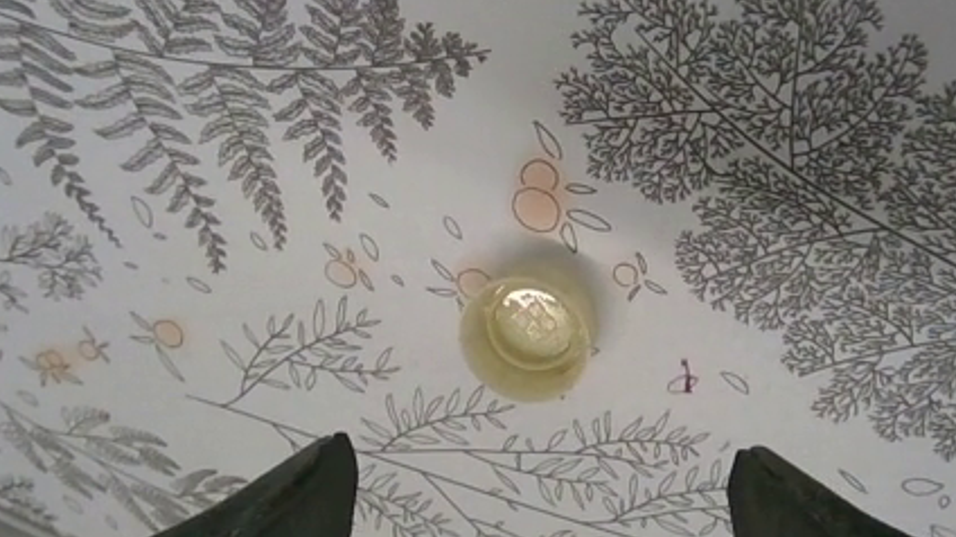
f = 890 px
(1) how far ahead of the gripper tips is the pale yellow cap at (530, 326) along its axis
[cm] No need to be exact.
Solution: 5
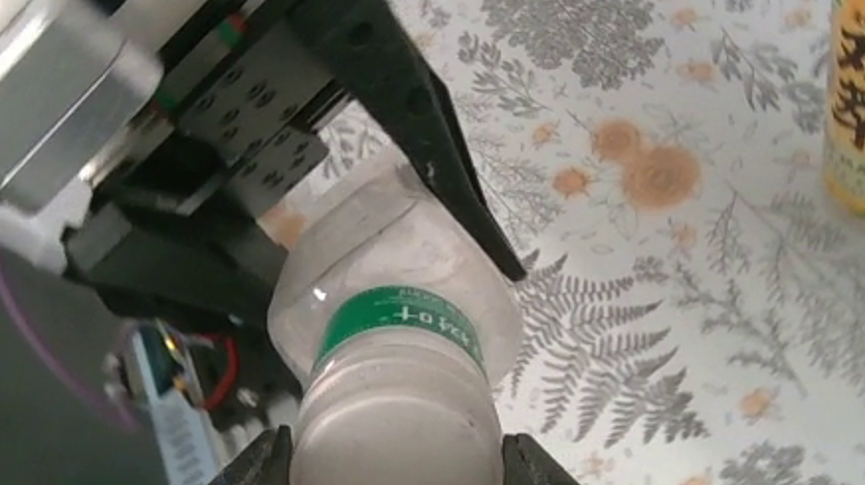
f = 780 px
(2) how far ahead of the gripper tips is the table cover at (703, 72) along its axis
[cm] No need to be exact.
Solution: 37
